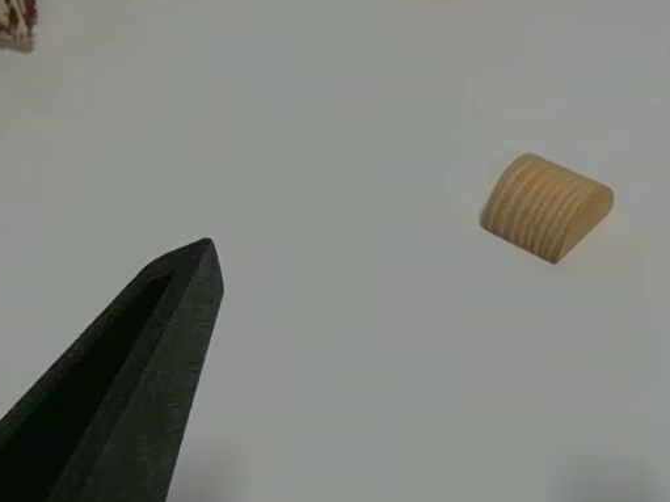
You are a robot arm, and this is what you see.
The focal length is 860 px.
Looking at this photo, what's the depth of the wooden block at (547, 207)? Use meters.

~0.266 meters

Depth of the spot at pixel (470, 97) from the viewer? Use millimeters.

~349 millimeters

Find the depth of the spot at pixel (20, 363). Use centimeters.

~24.5 centimeters

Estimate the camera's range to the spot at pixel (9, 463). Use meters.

~0.089 meters

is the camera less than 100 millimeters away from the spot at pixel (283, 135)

no

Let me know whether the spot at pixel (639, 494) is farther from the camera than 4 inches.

yes

